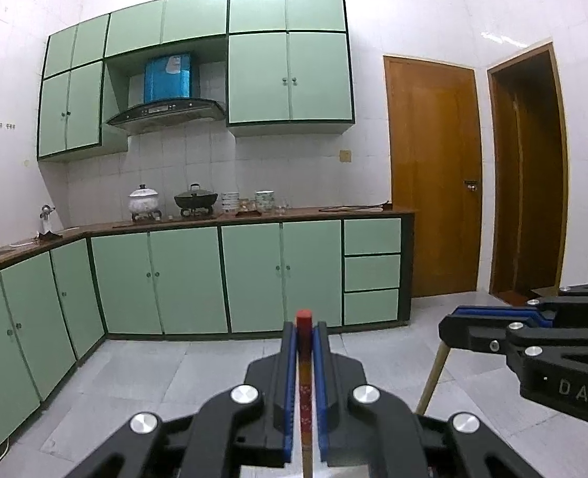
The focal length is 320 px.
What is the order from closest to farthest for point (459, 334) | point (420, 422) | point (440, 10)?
point (420, 422), point (459, 334), point (440, 10)

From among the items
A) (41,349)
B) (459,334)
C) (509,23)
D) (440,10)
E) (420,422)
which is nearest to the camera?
(420,422)

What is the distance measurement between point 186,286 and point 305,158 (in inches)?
50.40

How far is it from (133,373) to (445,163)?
277.4 cm

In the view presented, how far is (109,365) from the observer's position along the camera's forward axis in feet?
5.42

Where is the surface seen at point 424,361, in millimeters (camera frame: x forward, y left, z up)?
(1620, -734, -685)

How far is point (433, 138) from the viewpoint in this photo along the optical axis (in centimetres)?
243.5

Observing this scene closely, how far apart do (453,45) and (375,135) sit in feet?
4.11

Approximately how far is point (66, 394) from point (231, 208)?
1536 mm

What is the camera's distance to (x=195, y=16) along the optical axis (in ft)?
5.74

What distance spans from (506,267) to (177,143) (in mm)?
3038

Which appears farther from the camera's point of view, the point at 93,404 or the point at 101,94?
the point at 101,94

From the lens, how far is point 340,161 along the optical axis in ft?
7.98

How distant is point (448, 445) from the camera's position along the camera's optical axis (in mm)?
60

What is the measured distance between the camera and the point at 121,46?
175.0 centimetres

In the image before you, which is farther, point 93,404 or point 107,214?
point 107,214

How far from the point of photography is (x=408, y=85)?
92.56 inches

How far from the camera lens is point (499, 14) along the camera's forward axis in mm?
1825

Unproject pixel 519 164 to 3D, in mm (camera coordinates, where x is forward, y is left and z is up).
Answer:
(2326, -2011, 696)

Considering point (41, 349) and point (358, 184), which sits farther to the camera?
point (358, 184)

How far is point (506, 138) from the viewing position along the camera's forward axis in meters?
2.31

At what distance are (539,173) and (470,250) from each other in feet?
3.36

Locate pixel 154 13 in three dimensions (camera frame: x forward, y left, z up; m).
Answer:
(1.719, 0.996, 1.602)
